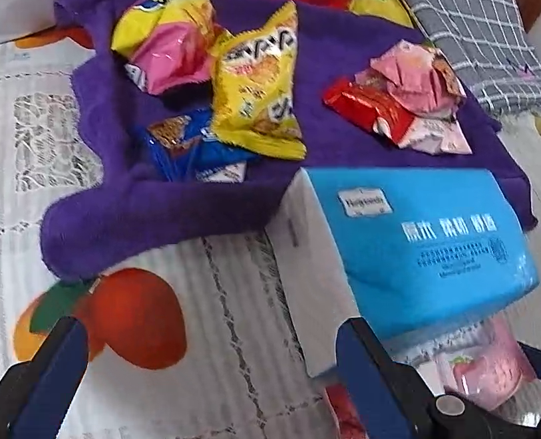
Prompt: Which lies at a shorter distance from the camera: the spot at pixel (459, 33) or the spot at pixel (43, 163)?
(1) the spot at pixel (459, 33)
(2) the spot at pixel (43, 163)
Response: (2)

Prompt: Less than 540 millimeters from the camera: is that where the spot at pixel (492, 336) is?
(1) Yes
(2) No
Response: (1)

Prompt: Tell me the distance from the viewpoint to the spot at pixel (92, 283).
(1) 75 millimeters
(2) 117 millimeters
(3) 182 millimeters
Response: (3)

